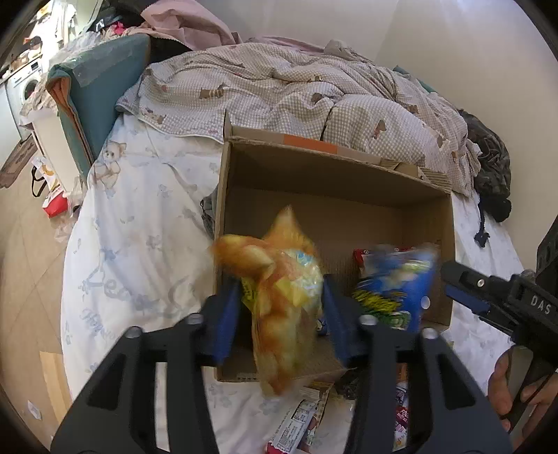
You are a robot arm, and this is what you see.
The estimated depth of the open cardboard box @ (335, 181) from the camera is twenty-two centimetres.
The estimated depth of the orange chip bag @ (282, 289) from the camera is ten centimetres.
The estimated depth of the blue snack bag @ (397, 289) from the camera is seventeen centimetres.
The estimated depth of the checked duvet @ (297, 90) from the camera is forty-four centimetres.
